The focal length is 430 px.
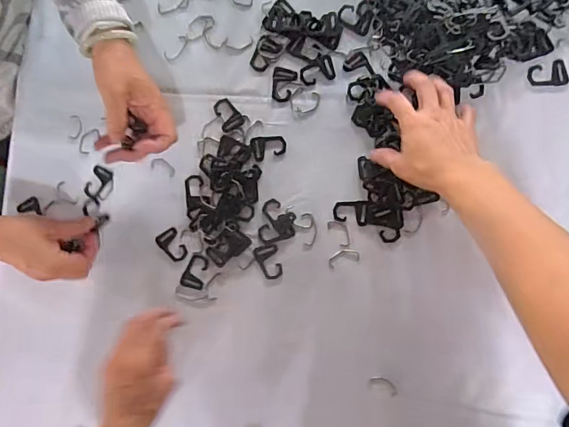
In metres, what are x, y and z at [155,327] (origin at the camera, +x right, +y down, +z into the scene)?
(-0.133, 0.118, 0.441)

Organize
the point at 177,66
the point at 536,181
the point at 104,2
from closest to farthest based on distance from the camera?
the point at 104,2, the point at 536,181, the point at 177,66

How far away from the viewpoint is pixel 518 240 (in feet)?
0.989

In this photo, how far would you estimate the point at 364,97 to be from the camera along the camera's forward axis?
514 millimetres

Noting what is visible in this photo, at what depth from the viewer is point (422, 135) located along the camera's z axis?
1.318ft

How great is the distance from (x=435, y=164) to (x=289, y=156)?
19.3 cm

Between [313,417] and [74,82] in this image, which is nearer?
[313,417]

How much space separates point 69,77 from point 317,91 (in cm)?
32.3

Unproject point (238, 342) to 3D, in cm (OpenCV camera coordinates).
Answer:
(-5.5, 15.7, 51.8)

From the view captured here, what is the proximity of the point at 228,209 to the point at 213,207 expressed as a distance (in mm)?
20

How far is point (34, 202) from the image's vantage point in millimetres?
553

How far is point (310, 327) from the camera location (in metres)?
0.508

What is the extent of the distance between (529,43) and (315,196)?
0.300 meters

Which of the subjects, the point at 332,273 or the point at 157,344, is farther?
the point at 332,273

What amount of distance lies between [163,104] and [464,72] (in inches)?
13.66

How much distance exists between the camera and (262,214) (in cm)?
52.1

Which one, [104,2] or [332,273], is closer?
[104,2]

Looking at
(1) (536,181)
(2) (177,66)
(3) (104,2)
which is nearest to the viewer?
(3) (104,2)

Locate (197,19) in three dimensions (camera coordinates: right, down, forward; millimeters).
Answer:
(-111, -250, 549)

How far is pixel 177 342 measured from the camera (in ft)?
1.695

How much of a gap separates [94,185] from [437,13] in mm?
467

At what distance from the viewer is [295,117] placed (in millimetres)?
525

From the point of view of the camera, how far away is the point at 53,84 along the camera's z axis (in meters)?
0.550
